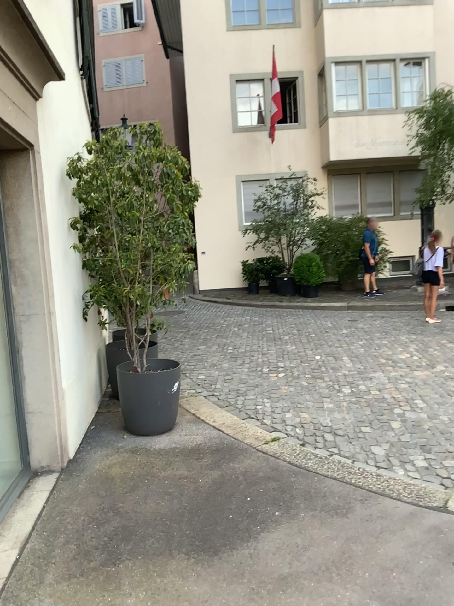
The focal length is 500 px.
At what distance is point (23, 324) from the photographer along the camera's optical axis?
3.34 metres

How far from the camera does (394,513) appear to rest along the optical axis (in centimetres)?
279

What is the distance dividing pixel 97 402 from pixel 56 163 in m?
2.27

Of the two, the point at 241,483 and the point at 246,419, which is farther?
the point at 246,419

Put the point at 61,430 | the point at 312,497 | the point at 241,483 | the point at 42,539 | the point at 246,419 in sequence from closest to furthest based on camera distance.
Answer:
the point at 42,539 → the point at 312,497 → the point at 241,483 → the point at 61,430 → the point at 246,419

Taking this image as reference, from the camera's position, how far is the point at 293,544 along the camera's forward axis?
250cm

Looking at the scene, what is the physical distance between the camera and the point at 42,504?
116 inches

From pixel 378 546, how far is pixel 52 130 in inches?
136

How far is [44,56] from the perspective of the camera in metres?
3.29

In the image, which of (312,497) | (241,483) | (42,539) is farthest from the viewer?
(241,483)

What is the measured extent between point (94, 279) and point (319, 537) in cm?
310

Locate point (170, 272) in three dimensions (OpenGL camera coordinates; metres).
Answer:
(-0.49, 0.25, -4.30)

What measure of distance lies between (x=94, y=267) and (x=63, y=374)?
141 cm

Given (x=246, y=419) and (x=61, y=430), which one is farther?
(x=246, y=419)

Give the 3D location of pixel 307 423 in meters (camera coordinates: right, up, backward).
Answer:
(0.67, -1.04, -4.27)

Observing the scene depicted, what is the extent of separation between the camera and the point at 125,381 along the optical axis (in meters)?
4.05

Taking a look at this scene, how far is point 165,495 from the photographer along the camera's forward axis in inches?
120

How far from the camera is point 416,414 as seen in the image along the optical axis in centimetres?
436

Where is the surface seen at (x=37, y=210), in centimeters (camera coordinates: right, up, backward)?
(-125, 60, -331)

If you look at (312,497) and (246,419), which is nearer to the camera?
(312,497)

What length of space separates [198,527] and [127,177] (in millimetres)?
2750

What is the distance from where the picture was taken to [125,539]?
101 inches

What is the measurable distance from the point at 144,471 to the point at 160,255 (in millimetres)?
1716
